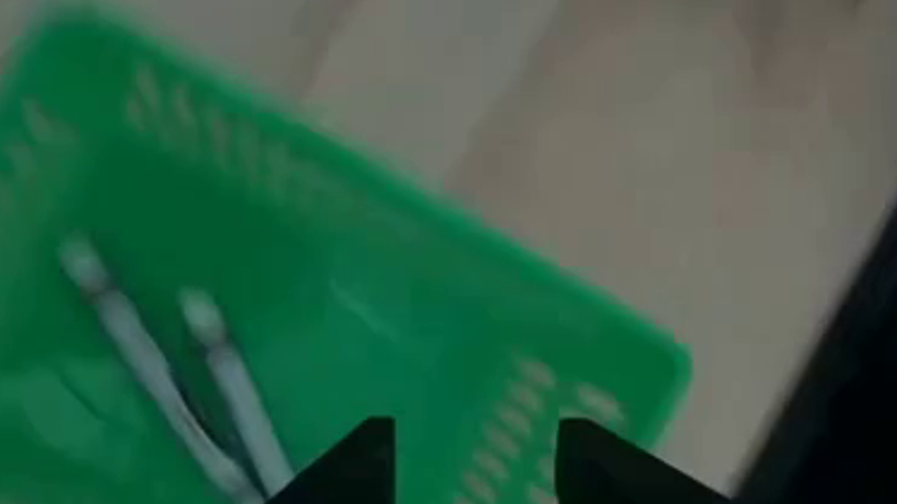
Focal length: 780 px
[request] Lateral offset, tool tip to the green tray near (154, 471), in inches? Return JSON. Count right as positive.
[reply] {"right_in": -2.9}
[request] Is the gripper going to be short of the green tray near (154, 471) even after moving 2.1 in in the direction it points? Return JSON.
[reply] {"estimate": true}
